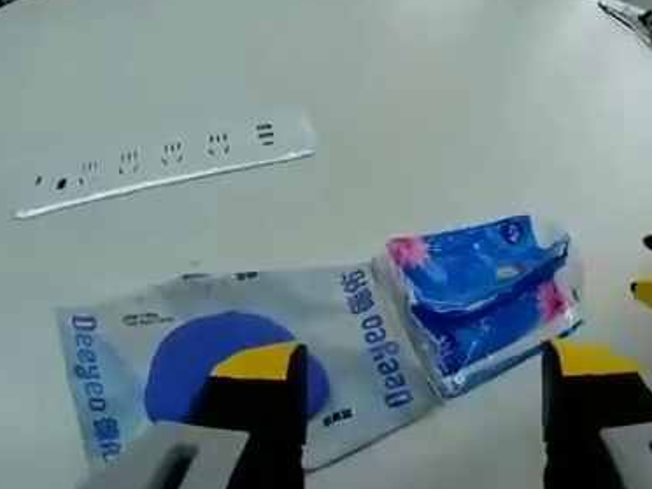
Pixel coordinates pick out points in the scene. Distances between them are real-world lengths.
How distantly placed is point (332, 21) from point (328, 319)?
38.3 centimetres

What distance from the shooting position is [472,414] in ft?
0.671

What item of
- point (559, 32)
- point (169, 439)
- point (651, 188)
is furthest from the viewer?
point (559, 32)

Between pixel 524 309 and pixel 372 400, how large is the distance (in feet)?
0.413

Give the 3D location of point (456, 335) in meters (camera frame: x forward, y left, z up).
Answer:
(0.224, -0.081, -0.061)

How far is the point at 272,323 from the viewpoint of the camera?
21.8cm

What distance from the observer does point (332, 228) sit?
0.268 m

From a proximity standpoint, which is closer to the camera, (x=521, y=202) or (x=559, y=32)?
(x=521, y=202)

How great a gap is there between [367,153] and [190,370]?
0.220m

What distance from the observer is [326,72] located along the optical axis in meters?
0.360

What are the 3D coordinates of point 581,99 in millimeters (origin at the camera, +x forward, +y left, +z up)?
(396, -350, 199)

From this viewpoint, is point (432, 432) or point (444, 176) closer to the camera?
point (432, 432)

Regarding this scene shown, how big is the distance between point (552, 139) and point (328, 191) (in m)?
0.264

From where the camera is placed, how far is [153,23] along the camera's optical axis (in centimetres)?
39.6

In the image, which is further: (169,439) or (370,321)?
(370,321)

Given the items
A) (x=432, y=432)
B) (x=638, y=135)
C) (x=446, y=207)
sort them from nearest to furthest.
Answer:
1. (x=432, y=432)
2. (x=446, y=207)
3. (x=638, y=135)

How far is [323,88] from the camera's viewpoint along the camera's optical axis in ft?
1.135

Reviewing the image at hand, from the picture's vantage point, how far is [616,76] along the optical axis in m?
0.457

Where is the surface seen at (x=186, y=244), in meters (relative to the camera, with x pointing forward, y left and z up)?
(0.253, 0.101, -0.003)

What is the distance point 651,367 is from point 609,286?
87 millimetres

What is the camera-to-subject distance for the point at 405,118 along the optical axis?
33.3 cm

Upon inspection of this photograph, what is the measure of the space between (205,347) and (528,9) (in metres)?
0.783

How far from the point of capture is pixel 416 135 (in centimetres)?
32.2
